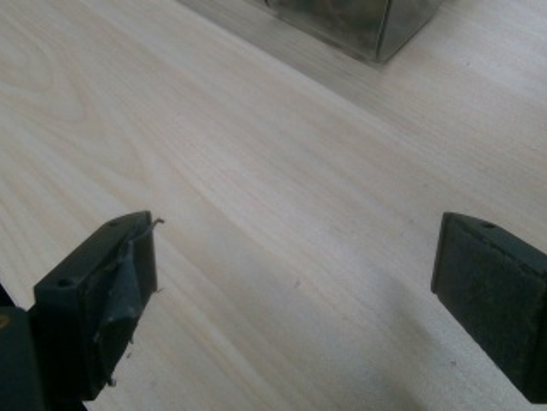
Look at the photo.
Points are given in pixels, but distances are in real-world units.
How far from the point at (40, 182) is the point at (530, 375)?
Close to 16.9 centimetres.

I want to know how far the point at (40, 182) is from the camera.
Somewhere near 14.9 centimetres.

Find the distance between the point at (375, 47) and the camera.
Depth: 14.8 centimetres.

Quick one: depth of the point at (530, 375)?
6.9 centimetres or so.

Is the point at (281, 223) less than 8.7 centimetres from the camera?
Nope.

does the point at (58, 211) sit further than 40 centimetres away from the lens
Nope.

